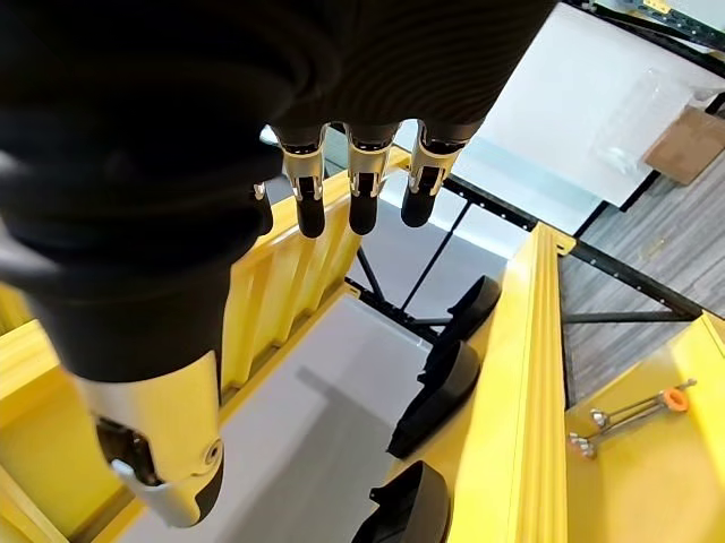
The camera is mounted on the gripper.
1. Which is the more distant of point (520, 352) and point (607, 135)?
point (607, 135)
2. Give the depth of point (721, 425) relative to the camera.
21.0 inches
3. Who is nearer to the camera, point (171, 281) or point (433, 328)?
point (171, 281)
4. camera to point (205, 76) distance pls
1.8 inches
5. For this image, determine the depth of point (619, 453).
26.7 inches
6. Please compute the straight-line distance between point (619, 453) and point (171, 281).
34.8 inches
